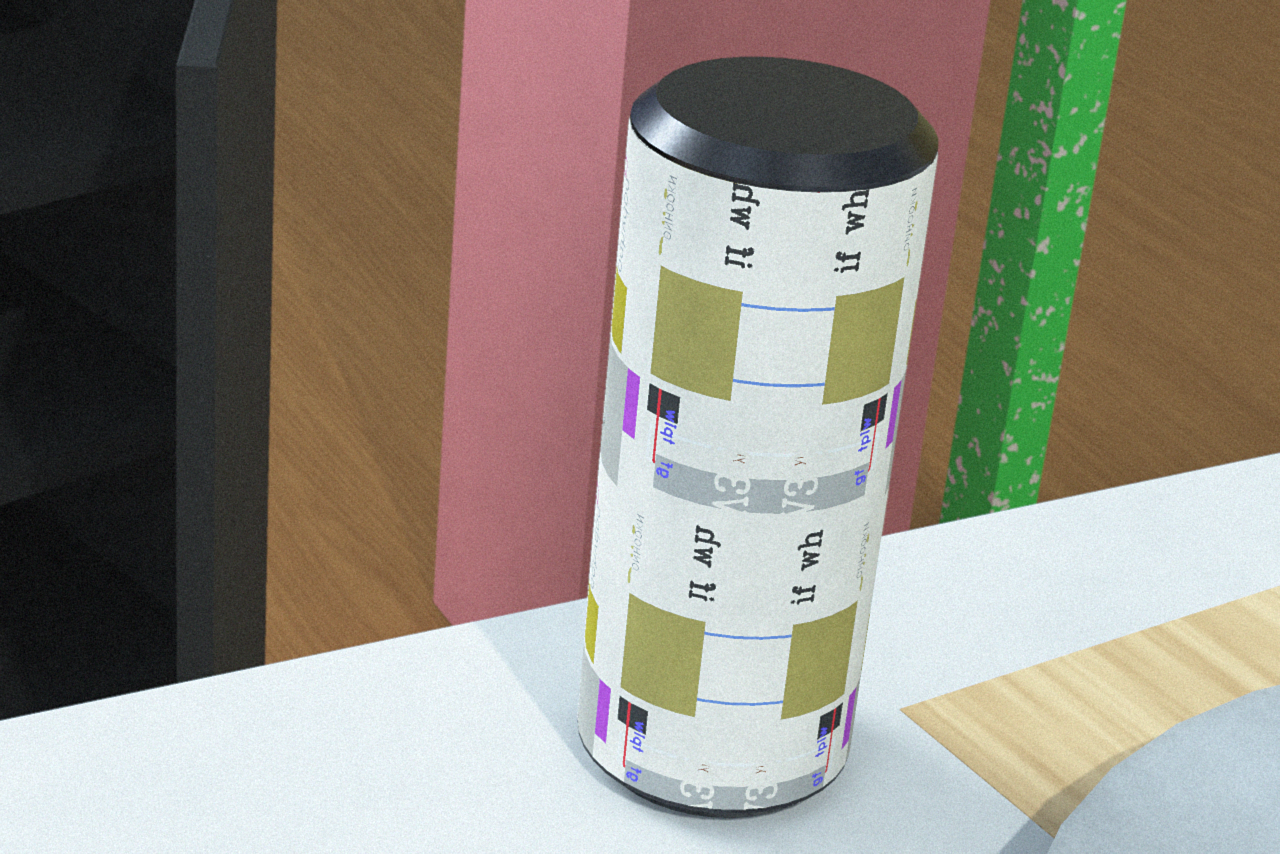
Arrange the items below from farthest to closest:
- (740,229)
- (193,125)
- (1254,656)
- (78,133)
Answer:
(78,133)
(193,125)
(1254,656)
(740,229)

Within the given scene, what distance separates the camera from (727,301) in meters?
0.433

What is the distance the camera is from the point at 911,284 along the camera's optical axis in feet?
1.466

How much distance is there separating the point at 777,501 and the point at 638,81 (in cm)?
117.2

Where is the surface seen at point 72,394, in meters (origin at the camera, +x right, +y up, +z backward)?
(-0.283, 0.016, -1.296)

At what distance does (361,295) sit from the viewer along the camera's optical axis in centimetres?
248.5

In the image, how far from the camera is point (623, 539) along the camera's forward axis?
466 mm

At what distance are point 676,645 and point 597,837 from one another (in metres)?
0.041

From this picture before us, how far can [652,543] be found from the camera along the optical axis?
46.1cm

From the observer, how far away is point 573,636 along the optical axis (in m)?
0.538

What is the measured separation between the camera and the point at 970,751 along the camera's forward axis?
0.512 metres

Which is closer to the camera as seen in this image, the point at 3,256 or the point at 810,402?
the point at 810,402

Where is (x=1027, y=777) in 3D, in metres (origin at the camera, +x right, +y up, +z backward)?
(0.075, -0.068, -0.506)

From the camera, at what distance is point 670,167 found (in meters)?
0.430

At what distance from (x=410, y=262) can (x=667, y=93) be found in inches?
83.95

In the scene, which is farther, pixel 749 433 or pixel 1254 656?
pixel 1254 656

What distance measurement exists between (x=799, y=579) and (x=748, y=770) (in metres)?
0.041

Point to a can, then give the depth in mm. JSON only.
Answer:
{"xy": [749, 427], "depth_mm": 443}
